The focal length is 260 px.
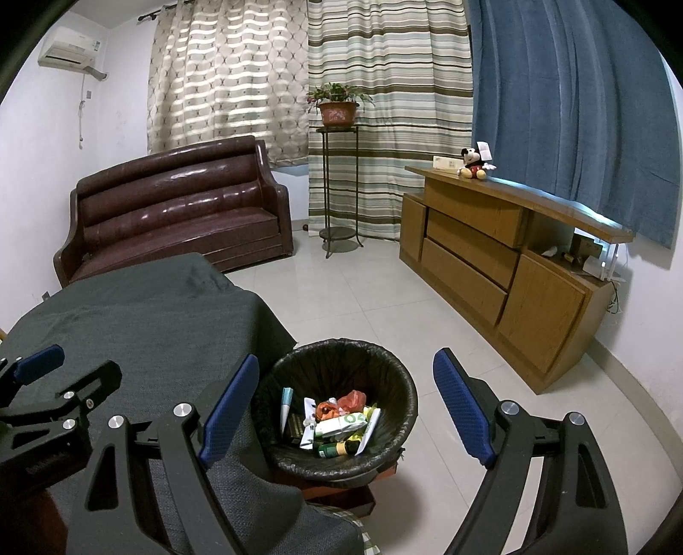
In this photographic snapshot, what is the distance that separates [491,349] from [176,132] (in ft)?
8.890

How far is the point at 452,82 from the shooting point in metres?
1.289

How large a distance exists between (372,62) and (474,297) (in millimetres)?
1841

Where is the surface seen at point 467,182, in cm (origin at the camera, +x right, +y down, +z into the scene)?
(48.1, -41.3, 89.4)

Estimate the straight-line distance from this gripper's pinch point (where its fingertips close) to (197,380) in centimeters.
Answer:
18.8

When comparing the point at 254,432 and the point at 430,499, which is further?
the point at 430,499

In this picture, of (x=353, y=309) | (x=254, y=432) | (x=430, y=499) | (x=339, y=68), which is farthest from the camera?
(x=339, y=68)

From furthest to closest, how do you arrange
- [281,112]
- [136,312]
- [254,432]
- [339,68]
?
1. [281,112]
2. [339,68]
3. [136,312]
4. [254,432]

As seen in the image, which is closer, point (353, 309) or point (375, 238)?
point (353, 309)

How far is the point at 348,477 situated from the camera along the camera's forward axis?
23.1 centimetres

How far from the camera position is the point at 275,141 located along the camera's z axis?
1.926 m

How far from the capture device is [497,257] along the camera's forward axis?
2.953 feet

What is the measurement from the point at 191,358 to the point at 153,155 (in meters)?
2.140

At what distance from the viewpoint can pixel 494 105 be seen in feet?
3.534

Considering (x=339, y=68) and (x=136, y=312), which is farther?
(x=339, y=68)

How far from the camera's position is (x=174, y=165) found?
1584 mm

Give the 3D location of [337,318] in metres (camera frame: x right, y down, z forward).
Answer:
(-0.039, 0.151, 1.252)

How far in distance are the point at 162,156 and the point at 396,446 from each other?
2.280m

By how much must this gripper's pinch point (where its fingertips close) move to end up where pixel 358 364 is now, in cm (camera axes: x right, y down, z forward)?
(2.0, 9.0, 28.5)

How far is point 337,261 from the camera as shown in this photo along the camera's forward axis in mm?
1802

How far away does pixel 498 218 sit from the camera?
0.822 metres

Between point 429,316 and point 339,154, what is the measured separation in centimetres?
136.9

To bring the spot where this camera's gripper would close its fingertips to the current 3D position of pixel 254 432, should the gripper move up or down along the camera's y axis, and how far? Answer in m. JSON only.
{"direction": "down", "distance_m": 0.095}

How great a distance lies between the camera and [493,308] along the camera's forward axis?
96.9cm

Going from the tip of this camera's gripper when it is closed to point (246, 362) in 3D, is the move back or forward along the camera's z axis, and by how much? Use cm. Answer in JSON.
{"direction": "back", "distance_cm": 3.1}

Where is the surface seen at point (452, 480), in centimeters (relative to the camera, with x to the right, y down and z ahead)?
(29.9, 54.0, 53.7)

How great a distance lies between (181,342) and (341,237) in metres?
1.649
